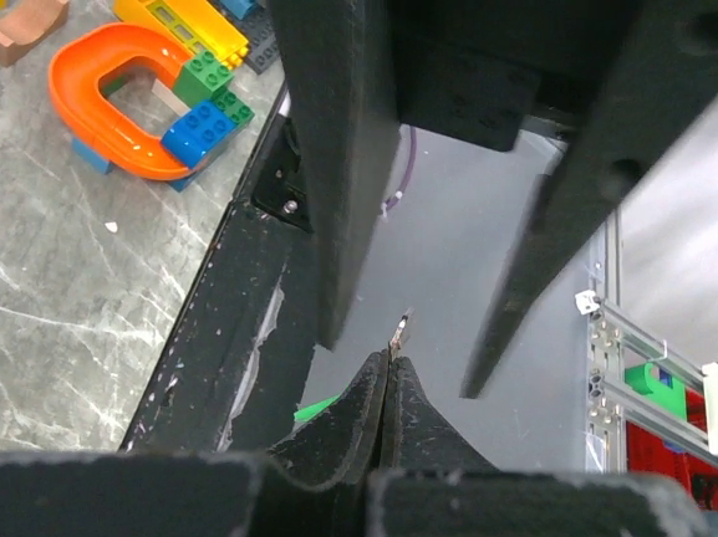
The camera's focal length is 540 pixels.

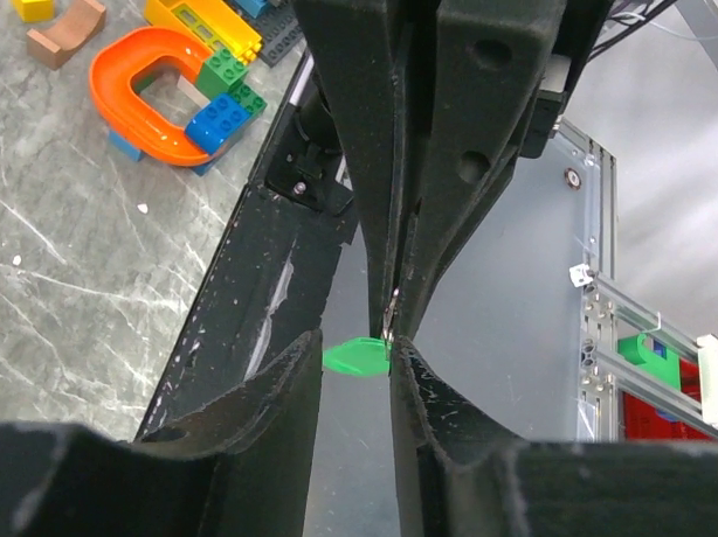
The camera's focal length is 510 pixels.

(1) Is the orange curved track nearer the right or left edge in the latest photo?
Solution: left
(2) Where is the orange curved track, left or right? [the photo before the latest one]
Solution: left
